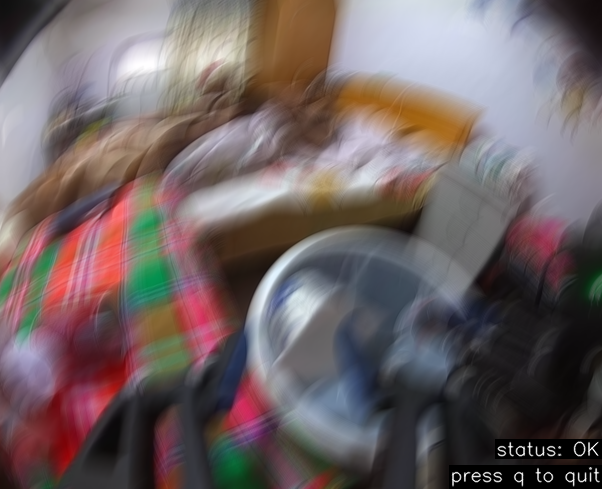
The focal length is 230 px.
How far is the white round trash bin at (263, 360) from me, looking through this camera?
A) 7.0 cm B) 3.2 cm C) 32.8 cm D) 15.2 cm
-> D) 15.2 cm
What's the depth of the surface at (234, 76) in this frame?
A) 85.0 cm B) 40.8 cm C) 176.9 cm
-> C) 176.9 cm
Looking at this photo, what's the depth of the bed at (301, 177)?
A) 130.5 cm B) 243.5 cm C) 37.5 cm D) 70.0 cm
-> D) 70.0 cm
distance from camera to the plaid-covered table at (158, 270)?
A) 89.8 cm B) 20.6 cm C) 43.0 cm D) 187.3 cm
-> B) 20.6 cm
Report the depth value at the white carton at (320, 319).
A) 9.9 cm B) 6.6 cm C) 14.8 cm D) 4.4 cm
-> C) 14.8 cm
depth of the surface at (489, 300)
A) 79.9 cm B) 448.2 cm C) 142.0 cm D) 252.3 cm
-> A) 79.9 cm
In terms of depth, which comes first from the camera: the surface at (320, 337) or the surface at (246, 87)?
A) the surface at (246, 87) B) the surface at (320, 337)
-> B) the surface at (320, 337)
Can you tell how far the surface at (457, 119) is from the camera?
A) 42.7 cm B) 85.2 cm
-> B) 85.2 cm
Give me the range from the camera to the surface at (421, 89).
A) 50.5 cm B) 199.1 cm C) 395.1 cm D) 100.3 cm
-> D) 100.3 cm
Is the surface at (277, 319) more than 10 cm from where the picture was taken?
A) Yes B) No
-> A) Yes
